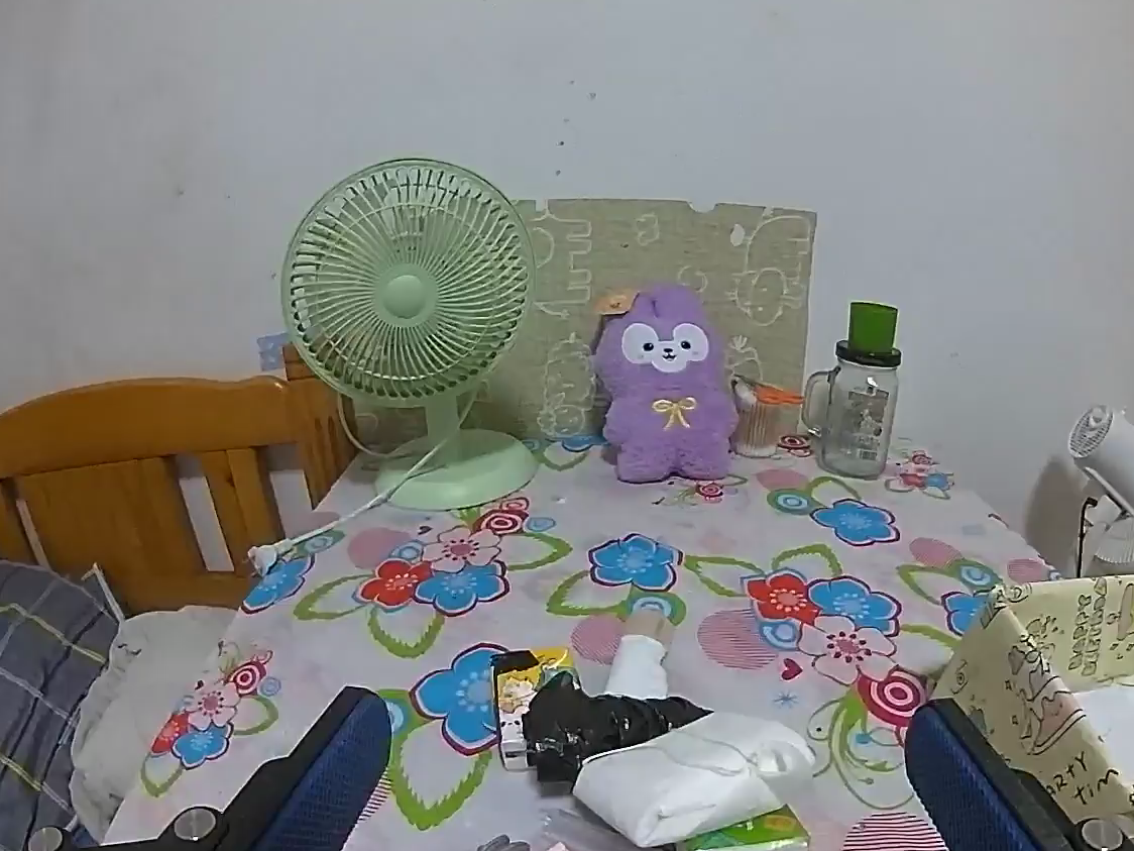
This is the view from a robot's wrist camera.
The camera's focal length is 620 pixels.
Looking at the green fan and the purple plush toy, what sits nearer the lens is the green fan.
The width across the purple plush toy works out to 12.2 cm.
